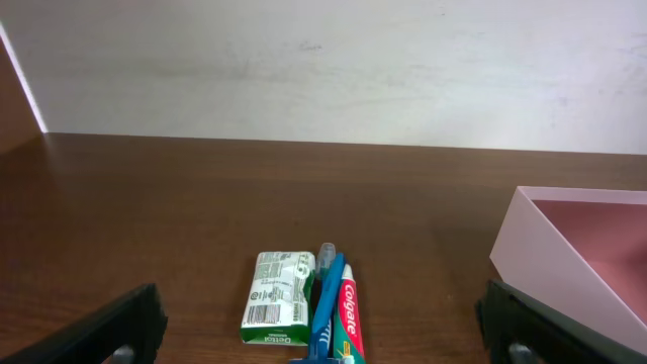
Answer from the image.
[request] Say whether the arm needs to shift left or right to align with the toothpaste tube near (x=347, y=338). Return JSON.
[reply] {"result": "right"}
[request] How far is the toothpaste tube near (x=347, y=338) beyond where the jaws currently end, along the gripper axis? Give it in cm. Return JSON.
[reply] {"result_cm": 10}
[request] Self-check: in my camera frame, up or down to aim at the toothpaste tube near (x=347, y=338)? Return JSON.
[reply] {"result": "down"}
